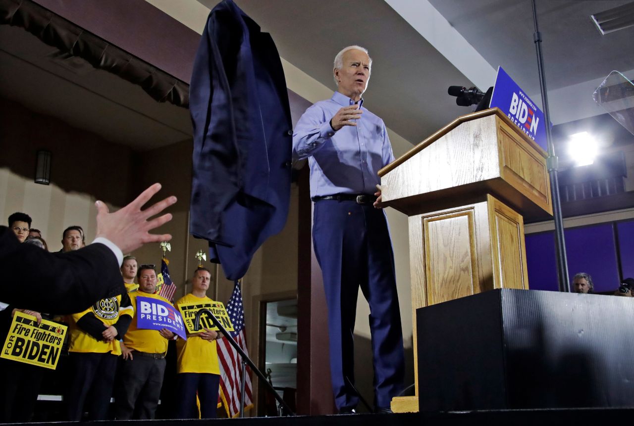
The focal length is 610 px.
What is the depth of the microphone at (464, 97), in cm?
233.2
